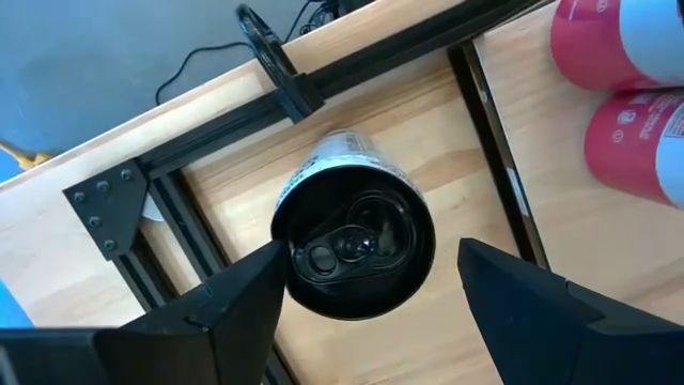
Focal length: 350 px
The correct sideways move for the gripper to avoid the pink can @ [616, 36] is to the left.
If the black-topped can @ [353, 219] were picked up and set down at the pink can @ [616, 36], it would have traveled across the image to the right.
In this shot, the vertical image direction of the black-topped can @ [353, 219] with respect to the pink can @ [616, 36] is down.
